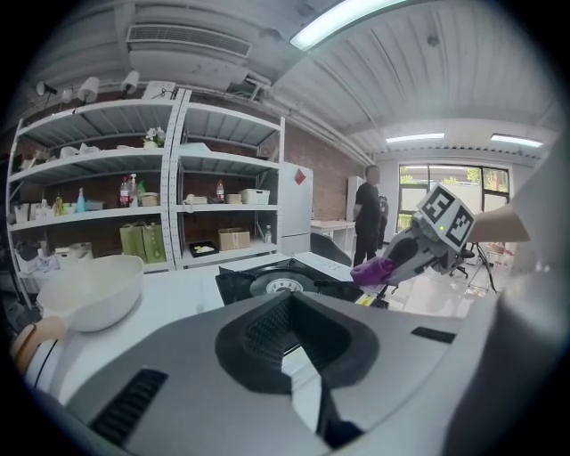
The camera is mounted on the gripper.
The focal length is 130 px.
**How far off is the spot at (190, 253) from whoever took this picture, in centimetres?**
102.7 centimetres

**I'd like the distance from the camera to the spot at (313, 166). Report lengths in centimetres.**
255.6 centimetres

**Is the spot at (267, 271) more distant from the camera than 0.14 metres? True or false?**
True

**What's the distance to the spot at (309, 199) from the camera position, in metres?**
1.729 metres

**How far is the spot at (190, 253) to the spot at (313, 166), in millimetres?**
2517 millimetres

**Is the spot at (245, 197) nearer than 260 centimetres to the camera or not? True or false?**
True

